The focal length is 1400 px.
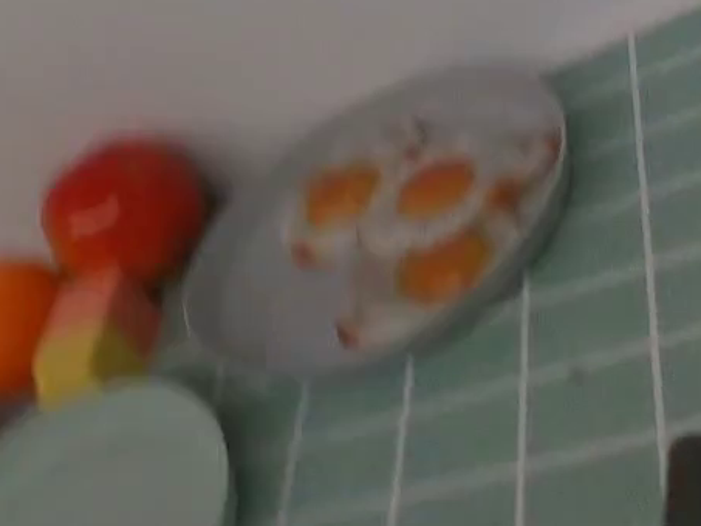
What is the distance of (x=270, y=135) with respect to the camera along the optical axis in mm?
674

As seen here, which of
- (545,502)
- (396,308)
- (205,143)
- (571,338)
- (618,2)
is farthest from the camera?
(205,143)

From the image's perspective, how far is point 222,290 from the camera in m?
0.626

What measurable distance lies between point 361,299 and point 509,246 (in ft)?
0.251

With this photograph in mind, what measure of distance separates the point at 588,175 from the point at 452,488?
150 mm

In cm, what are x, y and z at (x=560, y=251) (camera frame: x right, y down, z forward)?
(8.0, -0.5, 54.3)

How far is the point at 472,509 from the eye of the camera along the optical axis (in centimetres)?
47.3

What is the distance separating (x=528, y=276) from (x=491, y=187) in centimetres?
5.1

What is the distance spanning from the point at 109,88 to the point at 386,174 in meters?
0.144

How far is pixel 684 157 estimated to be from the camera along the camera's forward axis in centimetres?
54.1

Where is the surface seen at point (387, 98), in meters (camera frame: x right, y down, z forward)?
(0.017, -0.076, 0.649)

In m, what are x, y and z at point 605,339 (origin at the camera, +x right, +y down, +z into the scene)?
(0.089, 0.026, 0.497)

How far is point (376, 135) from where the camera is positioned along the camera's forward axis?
25.57 inches

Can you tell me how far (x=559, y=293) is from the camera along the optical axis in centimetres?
52.5

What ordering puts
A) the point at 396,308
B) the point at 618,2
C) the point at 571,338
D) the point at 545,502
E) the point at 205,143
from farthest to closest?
the point at 205,143 → the point at 618,2 → the point at 396,308 → the point at 571,338 → the point at 545,502

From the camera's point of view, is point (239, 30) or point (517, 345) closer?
point (517, 345)

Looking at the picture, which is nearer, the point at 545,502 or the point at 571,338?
the point at 545,502

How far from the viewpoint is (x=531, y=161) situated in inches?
22.78

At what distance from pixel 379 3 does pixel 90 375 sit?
20.7 cm

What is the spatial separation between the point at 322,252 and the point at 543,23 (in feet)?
0.460

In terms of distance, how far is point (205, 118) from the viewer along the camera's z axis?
0.670 metres

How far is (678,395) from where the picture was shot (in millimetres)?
460

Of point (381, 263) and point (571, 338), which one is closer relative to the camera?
point (571, 338)
